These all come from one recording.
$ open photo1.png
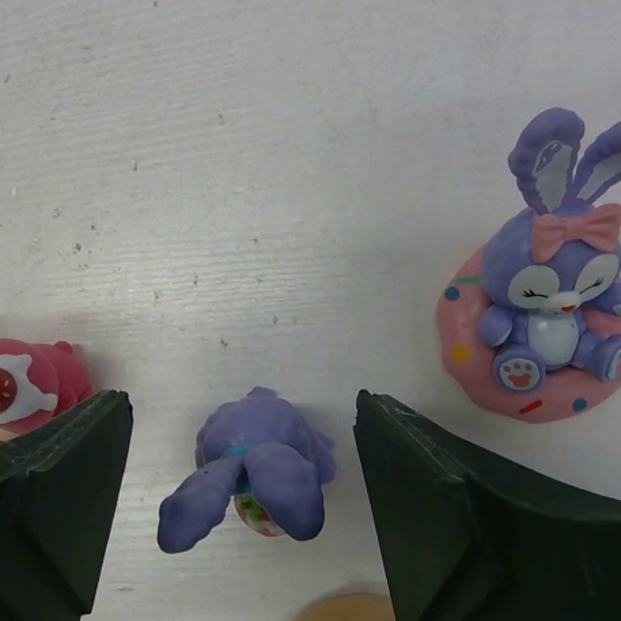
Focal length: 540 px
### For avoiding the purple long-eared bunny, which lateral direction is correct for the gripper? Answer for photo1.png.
Left

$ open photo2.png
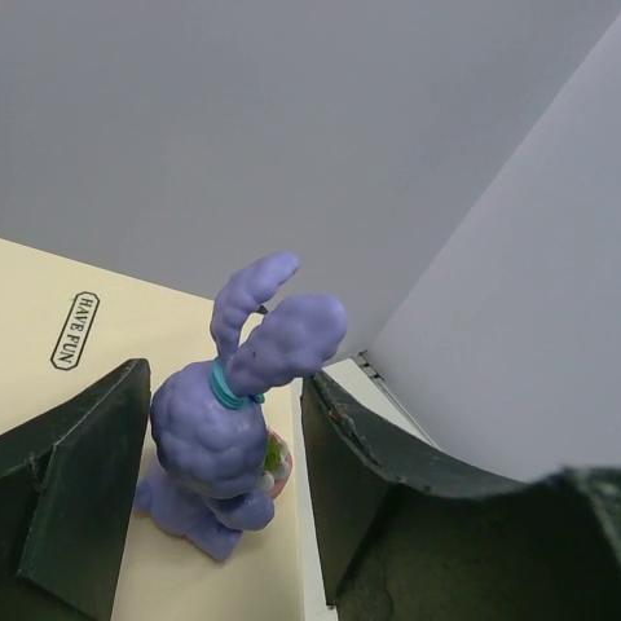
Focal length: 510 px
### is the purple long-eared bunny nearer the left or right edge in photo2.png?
Left

